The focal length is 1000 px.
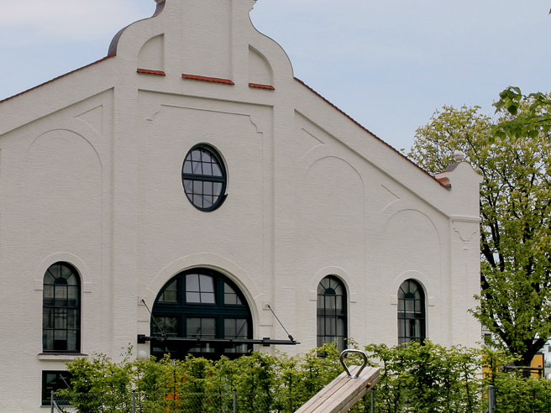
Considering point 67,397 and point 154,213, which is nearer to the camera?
point 67,397

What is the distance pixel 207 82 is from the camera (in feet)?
108

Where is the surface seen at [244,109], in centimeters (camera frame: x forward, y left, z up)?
(3352, 106, 322)

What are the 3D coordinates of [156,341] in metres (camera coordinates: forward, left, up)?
(30.29, 3.63, -4.12)

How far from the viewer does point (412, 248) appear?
35434 mm

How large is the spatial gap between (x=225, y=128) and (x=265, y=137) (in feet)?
4.90

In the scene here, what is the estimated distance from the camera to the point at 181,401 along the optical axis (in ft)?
68.0

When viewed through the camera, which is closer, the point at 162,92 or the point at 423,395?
the point at 423,395

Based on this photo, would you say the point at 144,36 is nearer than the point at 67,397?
No

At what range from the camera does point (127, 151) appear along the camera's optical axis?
30945 millimetres

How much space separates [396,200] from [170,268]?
8.99m

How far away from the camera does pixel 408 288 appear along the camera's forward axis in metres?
35.4

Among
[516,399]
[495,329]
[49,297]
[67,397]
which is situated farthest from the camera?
[495,329]

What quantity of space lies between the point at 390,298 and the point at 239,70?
30.4 ft

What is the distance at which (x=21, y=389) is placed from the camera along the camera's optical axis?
28.0 meters

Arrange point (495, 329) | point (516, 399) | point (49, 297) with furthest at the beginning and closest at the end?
point (495, 329)
point (49, 297)
point (516, 399)

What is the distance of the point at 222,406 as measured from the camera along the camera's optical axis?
2020 cm

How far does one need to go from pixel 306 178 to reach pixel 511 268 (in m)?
12.5

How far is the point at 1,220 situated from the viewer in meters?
28.5

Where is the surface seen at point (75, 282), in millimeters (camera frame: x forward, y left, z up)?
(29708, 6022, -2278)

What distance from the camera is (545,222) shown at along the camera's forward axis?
1659 inches

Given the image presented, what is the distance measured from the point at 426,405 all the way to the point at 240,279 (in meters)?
14.6

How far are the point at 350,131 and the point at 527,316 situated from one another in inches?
448
